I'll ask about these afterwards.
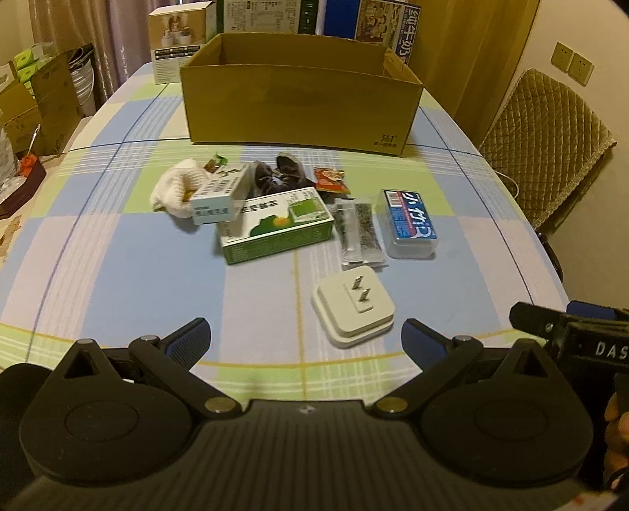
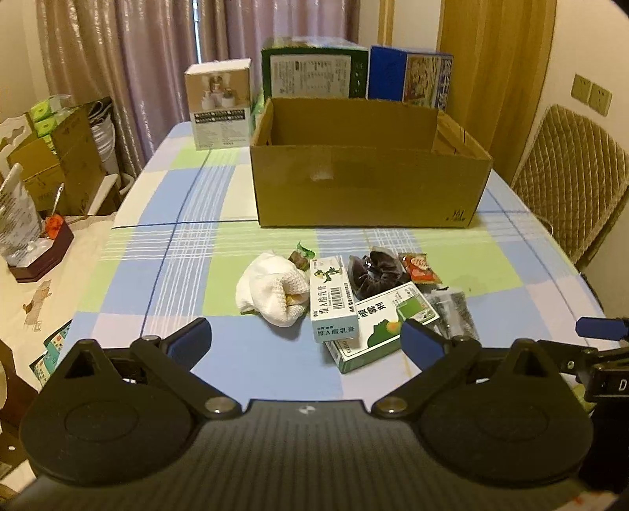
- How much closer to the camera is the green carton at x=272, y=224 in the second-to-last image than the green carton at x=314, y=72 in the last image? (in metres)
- 0.197 meters
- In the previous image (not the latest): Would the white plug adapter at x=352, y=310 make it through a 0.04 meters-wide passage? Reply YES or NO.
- NO
